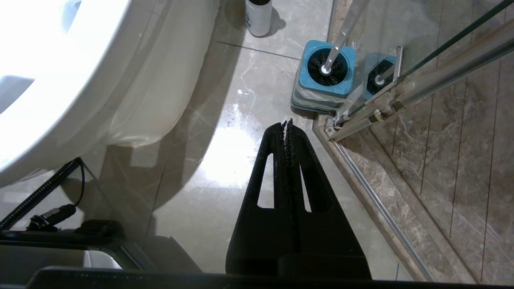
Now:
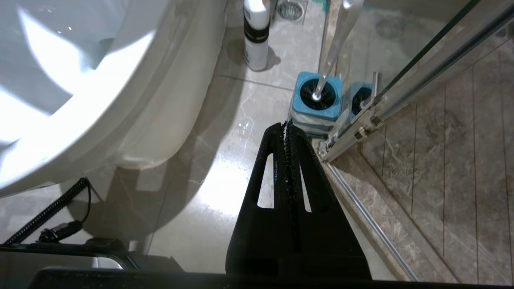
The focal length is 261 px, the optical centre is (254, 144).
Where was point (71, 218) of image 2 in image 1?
[66, 198]
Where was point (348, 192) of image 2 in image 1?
[355, 172]
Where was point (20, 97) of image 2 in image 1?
out of view
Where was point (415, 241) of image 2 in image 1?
[422, 224]
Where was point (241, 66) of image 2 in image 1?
[241, 31]
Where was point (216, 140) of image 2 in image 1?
[214, 115]
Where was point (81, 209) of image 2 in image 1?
[76, 188]
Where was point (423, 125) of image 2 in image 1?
[440, 99]
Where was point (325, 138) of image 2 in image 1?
[333, 114]
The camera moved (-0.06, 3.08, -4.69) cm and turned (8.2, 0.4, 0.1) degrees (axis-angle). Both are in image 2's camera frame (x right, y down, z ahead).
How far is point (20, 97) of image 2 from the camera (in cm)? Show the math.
Same point in image 1: out of view, so can't triangulate
Estimated depth ≈ 42.5 cm
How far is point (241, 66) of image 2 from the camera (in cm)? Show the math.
Same point in image 1: (241, 31)
Lens distortion: small
Corrected for the turn = (241, 31) rotated by (-8.2, -0.4, -0.1) degrees = (240, 73)
Parallax in y = 73 - 66 = 7 px, too small to triangulate
Estimated depth ≈ 73.0 cm
